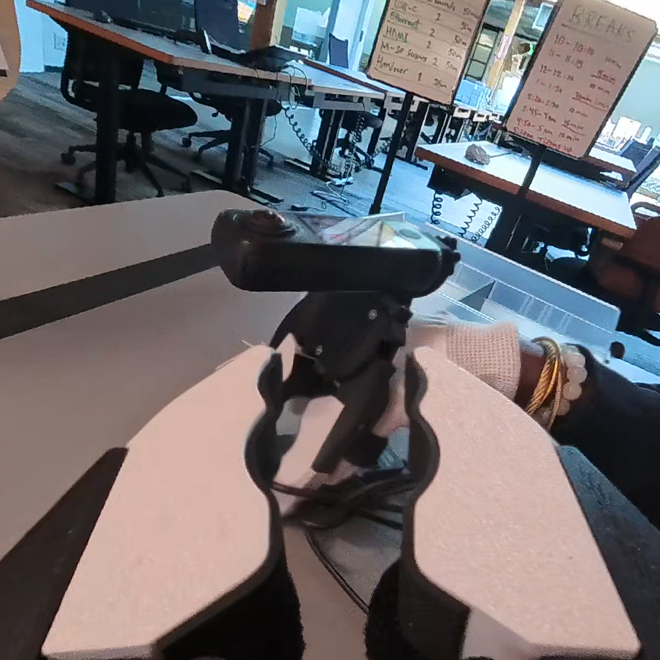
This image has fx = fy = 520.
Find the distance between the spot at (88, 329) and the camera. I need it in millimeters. Depth: 441 mm.
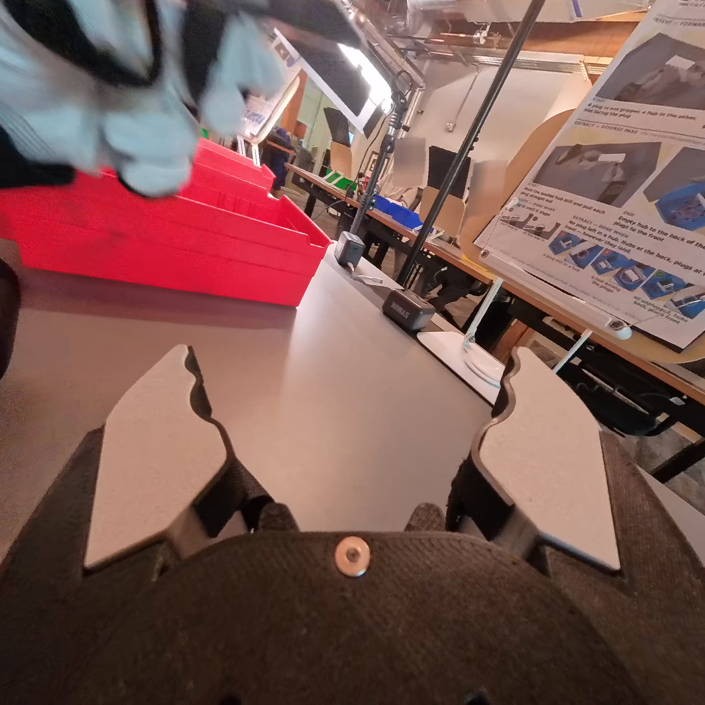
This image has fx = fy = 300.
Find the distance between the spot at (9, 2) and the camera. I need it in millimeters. Depth: 98 mm.
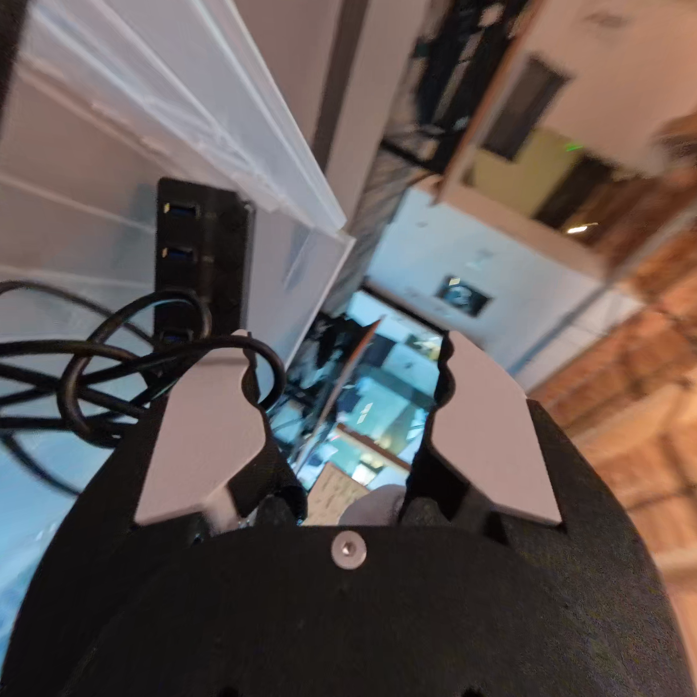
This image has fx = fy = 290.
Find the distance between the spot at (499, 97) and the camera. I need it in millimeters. Depth: 1482 mm.
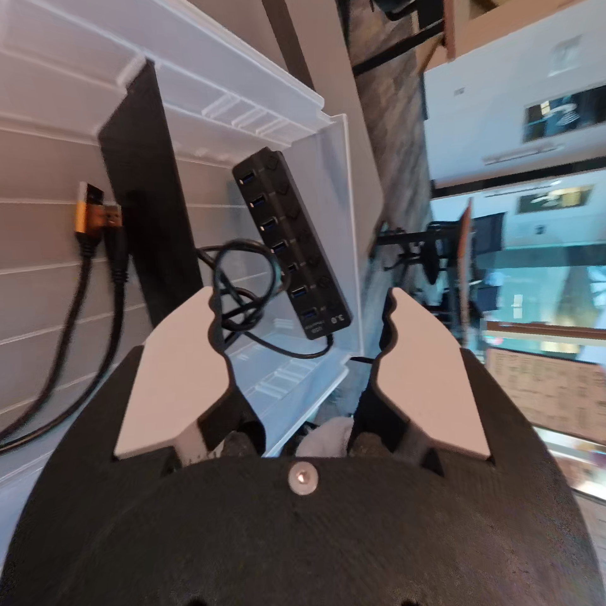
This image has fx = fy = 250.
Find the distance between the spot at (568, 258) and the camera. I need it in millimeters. Depth: 4060 mm.
